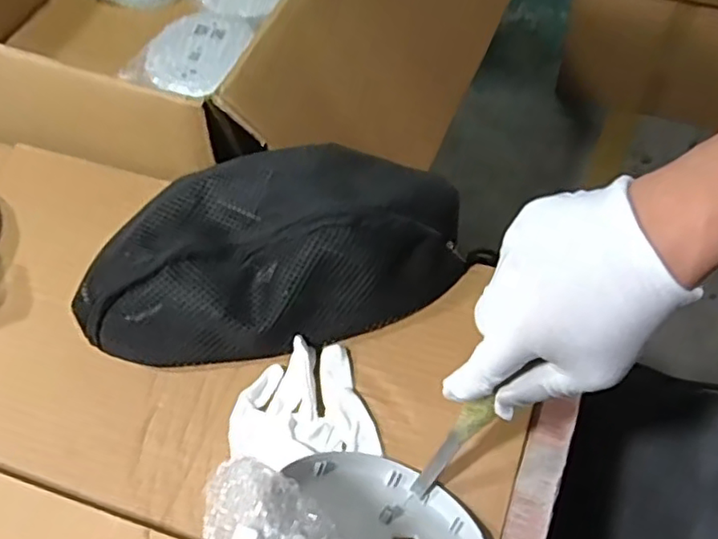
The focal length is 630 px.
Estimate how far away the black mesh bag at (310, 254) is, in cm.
45.9
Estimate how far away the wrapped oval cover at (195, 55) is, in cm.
78.2
